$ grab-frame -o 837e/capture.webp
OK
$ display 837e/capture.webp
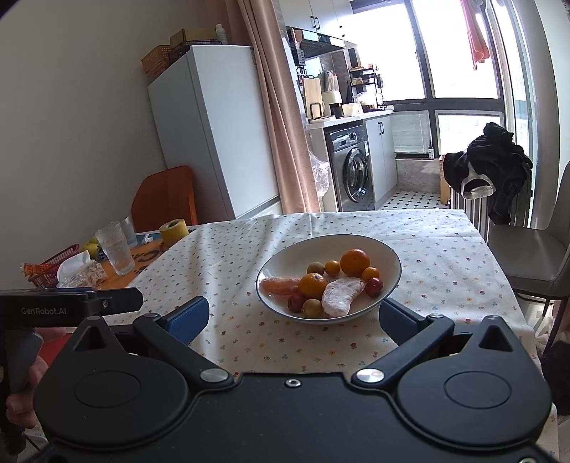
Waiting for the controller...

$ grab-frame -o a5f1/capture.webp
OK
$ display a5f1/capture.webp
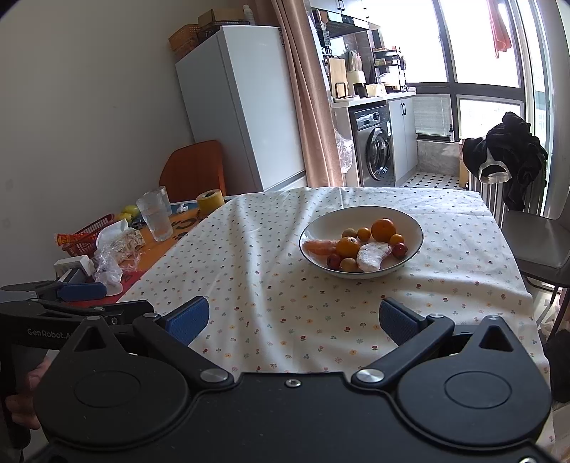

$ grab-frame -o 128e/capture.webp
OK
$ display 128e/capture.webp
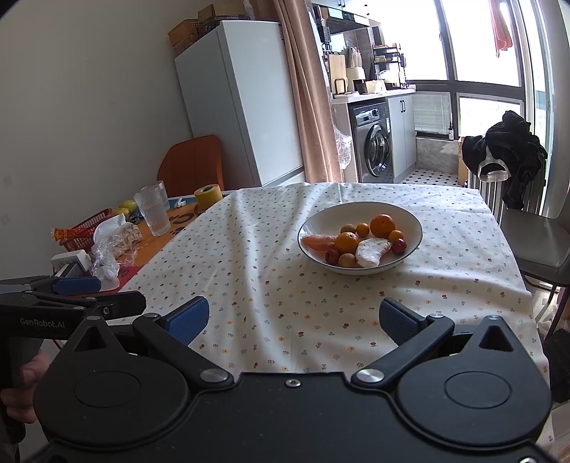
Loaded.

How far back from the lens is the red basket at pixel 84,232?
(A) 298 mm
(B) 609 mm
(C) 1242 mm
(B) 609 mm
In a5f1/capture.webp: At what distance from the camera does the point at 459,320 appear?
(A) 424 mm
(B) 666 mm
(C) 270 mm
(C) 270 mm
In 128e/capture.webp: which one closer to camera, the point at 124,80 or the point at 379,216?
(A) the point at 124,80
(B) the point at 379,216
(B) the point at 379,216
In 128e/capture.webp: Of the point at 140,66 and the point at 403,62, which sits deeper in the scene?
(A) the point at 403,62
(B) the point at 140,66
(A) the point at 403,62
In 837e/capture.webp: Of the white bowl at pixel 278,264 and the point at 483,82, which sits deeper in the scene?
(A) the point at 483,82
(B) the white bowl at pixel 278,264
(A) the point at 483,82
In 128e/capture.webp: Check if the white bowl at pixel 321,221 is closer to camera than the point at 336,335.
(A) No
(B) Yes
(A) No
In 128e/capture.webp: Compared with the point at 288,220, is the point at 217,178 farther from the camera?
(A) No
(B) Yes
(B) Yes
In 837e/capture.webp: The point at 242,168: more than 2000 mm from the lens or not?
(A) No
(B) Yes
(A) No
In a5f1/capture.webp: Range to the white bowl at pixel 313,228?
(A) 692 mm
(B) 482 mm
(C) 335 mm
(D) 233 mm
(B) 482 mm
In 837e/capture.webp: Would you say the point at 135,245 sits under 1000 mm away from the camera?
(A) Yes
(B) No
(A) Yes
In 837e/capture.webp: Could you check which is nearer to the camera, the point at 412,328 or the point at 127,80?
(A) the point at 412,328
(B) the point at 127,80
(A) the point at 412,328
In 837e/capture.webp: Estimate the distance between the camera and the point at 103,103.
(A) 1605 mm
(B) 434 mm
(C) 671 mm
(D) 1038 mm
(D) 1038 mm
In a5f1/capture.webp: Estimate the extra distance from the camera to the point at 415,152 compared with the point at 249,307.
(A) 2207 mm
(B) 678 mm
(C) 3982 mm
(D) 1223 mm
(A) 2207 mm
